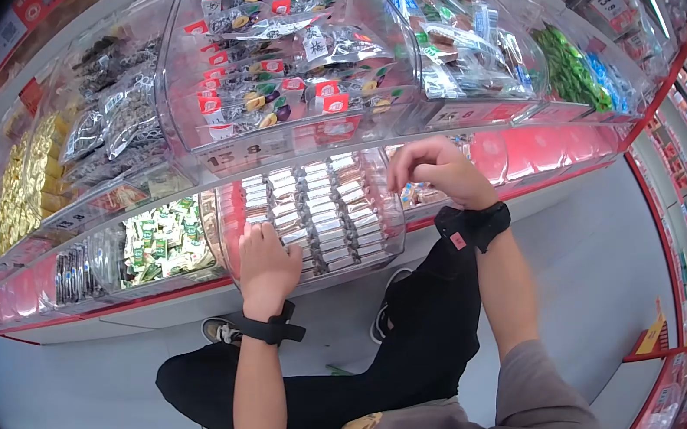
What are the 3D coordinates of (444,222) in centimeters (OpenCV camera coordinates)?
(11.8, 0.9, 29.8)

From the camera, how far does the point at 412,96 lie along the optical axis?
0.27m

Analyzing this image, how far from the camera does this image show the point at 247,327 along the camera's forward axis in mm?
288

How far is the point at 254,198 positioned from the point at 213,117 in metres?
0.24

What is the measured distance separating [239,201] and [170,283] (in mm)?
197

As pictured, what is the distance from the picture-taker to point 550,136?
636 mm

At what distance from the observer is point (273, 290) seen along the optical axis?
0.986 feet

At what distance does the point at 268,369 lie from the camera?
272 mm

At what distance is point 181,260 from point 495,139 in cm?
70.2

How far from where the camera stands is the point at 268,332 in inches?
11.25

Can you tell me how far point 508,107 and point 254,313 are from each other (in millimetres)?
445

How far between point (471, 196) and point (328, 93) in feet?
0.62

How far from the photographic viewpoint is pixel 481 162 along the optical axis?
1.710 ft

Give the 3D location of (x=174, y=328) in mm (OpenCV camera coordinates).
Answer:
(-586, 382, 720)

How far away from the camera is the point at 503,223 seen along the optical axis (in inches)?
10.80

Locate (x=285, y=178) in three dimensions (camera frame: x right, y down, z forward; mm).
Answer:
(-102, -65, 464)

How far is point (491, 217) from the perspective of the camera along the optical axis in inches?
10.77
